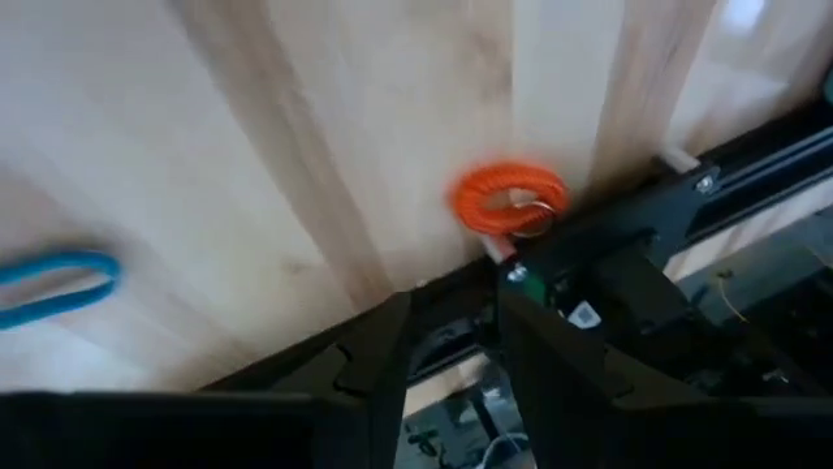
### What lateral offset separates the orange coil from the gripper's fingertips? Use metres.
right: 0.026

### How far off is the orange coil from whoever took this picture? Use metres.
0.176

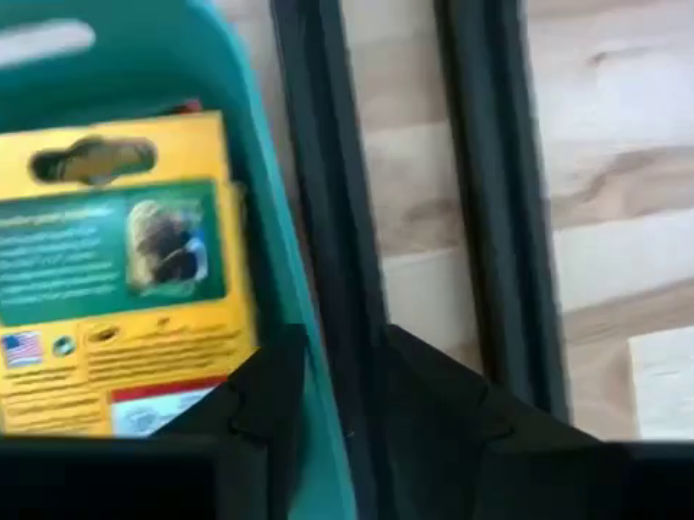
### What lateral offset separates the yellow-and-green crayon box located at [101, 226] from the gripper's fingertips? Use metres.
left: 0.058

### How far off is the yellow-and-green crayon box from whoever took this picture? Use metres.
0.115

